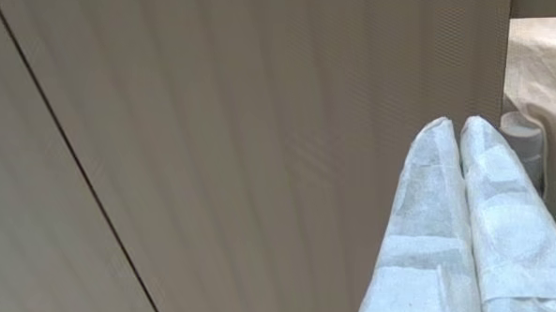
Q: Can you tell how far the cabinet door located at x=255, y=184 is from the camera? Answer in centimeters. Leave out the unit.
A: 64.7
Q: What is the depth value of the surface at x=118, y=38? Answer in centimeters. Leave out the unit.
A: 55.1
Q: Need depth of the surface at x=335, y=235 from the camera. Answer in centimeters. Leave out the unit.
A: 68.4
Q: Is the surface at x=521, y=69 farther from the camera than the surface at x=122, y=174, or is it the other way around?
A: surface at x=521, y=69
